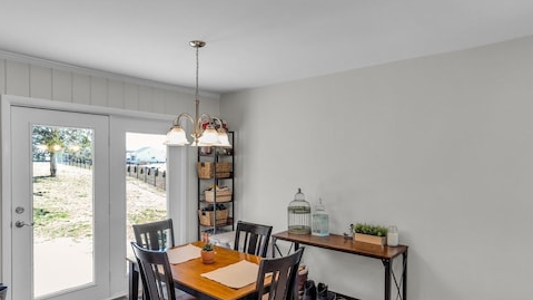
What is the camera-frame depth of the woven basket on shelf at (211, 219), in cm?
435.7
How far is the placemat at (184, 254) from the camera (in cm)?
289.5
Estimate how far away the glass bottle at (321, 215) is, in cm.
348.0
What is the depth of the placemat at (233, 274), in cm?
237.1
